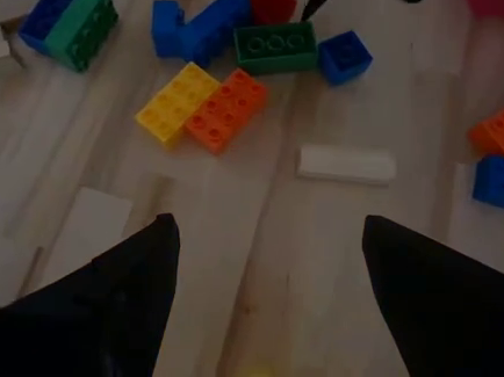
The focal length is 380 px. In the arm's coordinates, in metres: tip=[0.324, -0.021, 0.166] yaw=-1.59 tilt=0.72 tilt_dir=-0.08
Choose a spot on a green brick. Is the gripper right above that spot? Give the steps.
Green brick: at (278, 48)
Where the gripper would land: (245, 285)
Offset right in the picture ≈ 0.024 m
Offset up in the picture ≈ 0.178 m
Picture right, in the arm's axes = (cos(yaw), sin(yaw)) = (cos(-1.59), sin(-1.59)) = (-0.019, -1.000)
Picture up, in the arm's axes = (-sin(yaw), cos(yaw)) = (1.000, -0.019)
Move = offset right * picture right + offset up * picture up = 0.024 * (-0.019, -1.000) + 0.178 * (1.000, -0.019) = (0.178, -0.027) m
New position = tip + move = (0.324, -0.021) + (0.178, -0.027) = (0.502, -0.048) m
Length of the move = sqrt(0.178^2 + (-0.027)^2) = 0.180 m
Lined up (within 0.02 m)? 0.180 >= 0.02, so no
